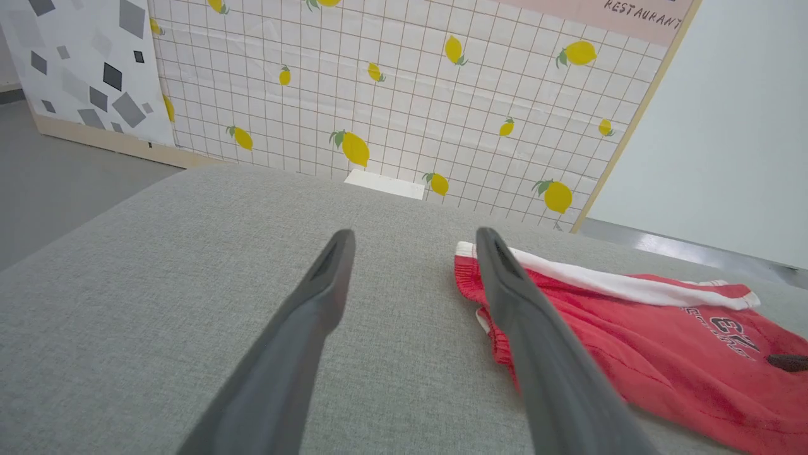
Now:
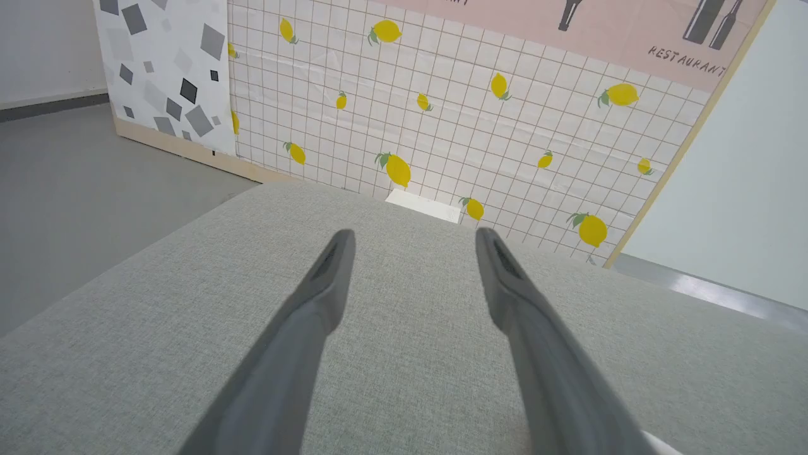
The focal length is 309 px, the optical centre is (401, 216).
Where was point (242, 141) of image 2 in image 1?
[179, 129]
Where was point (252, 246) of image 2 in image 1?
[157, 245]
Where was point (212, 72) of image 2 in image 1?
[136, 53]
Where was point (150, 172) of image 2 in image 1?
[79, 171]
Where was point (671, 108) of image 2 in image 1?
[629, 65]
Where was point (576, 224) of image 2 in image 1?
[541, 191]
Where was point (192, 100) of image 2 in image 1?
[117, 86]
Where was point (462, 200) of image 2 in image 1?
[425, 175]
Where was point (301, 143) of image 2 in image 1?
[246, 127]
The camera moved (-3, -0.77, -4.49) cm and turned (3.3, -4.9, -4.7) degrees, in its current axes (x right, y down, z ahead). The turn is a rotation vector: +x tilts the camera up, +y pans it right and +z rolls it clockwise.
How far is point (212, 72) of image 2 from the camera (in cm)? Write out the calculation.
Match in image 1: (136, 53)
Lens distortion: too large to triangulate
Estimated depth ≈ 93.4 cm
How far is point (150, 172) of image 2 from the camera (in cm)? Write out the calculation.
Match in image 1: (79, 171)
Lens distortion: too large to triangulate
Estimated depth ≈ 103.7 cm
